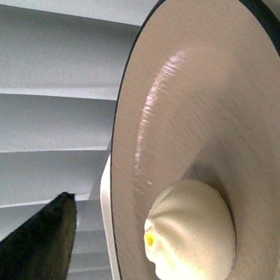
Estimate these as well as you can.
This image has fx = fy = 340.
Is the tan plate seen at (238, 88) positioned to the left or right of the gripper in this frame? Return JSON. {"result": "right"}
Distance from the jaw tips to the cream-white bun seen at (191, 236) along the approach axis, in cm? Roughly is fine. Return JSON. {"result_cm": 4}
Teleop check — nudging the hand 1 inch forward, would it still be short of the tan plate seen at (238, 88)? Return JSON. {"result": true}
